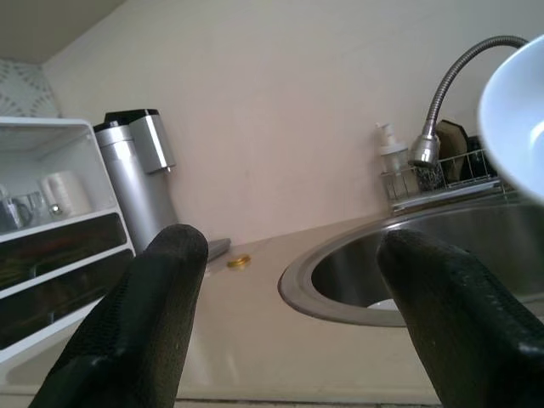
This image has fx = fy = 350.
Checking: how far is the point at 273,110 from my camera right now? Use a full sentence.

The depth of the point at 273,110 is 0.819 metres.

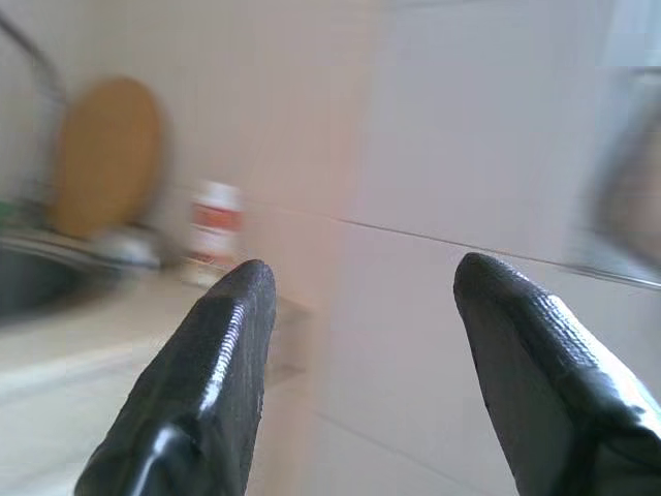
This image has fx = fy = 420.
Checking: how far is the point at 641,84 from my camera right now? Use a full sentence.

The depth of the point at 641,84 is 0.376 metres.

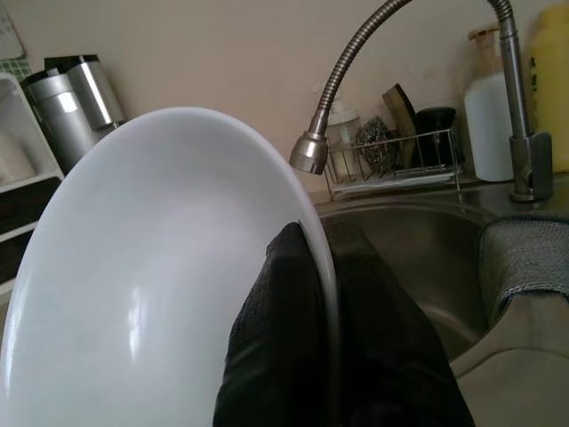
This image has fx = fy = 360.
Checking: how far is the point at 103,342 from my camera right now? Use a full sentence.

The depth of the point at 103,342 is 0.141 metres.

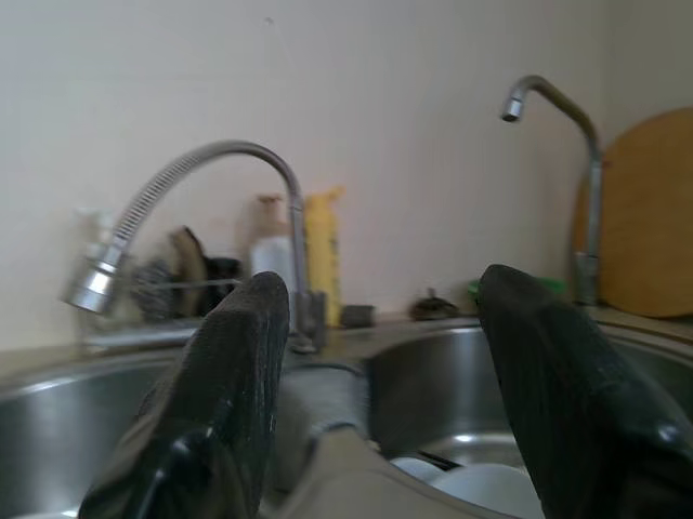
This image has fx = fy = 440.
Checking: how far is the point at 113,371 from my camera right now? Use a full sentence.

The depth of the point at 113,371 is 0.511 metres.

